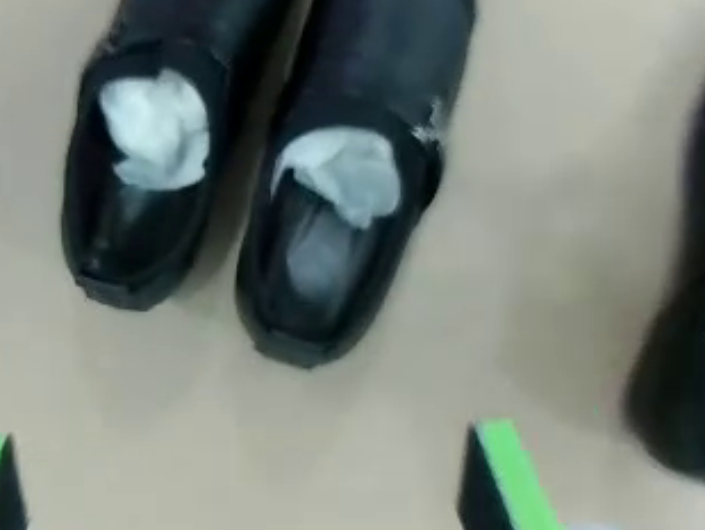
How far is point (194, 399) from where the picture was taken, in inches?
17.7 inches
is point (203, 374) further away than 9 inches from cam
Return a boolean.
true
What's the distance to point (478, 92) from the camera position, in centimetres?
44.3 centimetres
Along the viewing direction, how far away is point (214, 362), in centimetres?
44.9 centimetres
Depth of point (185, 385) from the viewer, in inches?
17.7 inches
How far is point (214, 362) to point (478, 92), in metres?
0.207 metres
